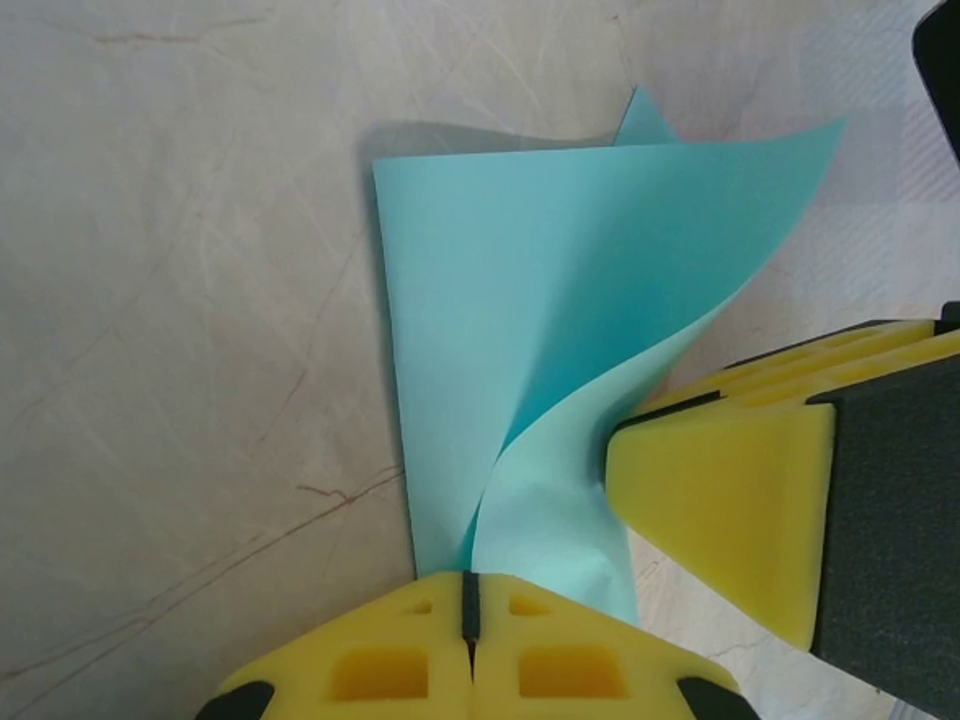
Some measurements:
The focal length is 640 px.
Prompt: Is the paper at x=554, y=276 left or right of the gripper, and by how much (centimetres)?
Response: right 1.3

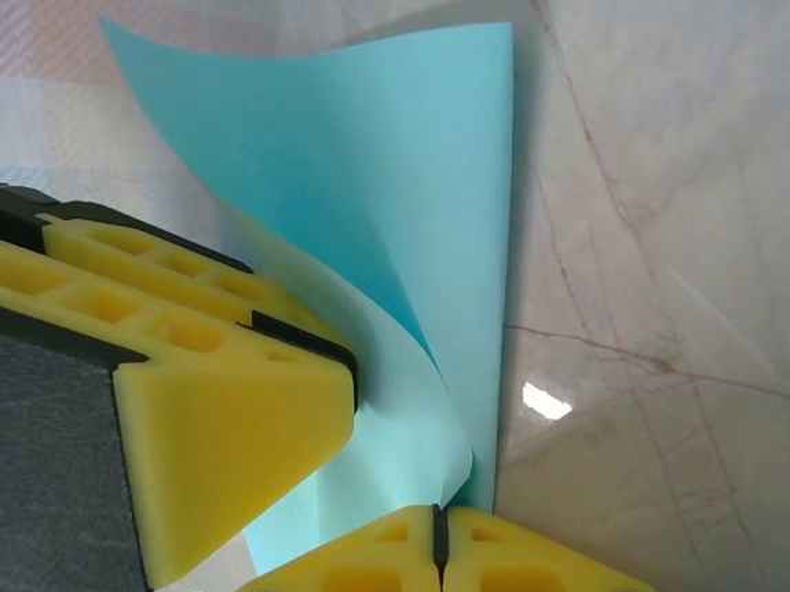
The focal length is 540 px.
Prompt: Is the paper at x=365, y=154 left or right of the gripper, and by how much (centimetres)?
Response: left 1.2

